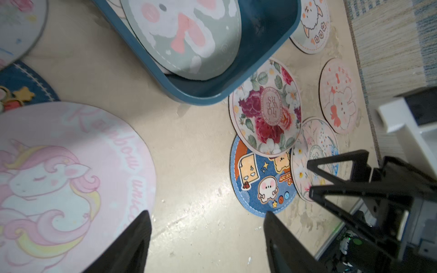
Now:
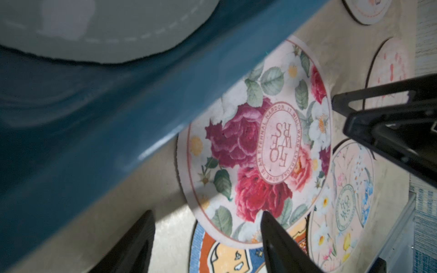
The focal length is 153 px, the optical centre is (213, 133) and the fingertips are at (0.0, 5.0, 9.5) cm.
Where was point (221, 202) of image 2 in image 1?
[250, 133]
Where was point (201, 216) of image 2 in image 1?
[243, 138]
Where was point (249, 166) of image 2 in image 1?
[259, 117]
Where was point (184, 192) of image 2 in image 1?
[235, 127]
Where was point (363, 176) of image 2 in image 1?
[328, 142]
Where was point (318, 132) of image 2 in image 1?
[291, 99]
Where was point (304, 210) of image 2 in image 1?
[293, 141]
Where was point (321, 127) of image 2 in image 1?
[293, 96]
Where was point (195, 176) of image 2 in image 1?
[238, 121]
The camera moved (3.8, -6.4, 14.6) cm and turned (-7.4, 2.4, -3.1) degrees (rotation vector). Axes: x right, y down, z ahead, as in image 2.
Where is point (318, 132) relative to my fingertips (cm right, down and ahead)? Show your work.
Match in image 1: (291, 99)
Lens distortion: small, but non-square pixels can throw off triangulation
Depth ≈ 16.5 cm
Right of the camera = (x - centre x) × depth / focal length = (318 - 213) × 16.5 / 153 = 11.3 cm
Down from the camera = (y - centre y) × depth / focal length = (132 - 133) × 16.5 / 153 = -0.1 cm
From the fingertips = (right, down, depth) - fingertips = (11.3, -0.1, 16.5) - (0.0, 5.0, 9.5) = (11.3, -5.1, 7.0) cm
Between the fingers? no
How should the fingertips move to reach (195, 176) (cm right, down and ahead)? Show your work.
Match in image 1: (238, 121)
Lens distortion: small, but non-square pixels can throw off triangulation
Depth ≈ 10.6 cm
Right of the camera ≈ -1.3 cm
Down from the camera ≈ 2.8 cm
From the fingertips = (right, down, depth) - fingertips = (-1.3, 2.8, 10.6) - (0.0, 5.0, 9.5) = (-1.3, -2.2, 1.1) cm
Between the fingers? no
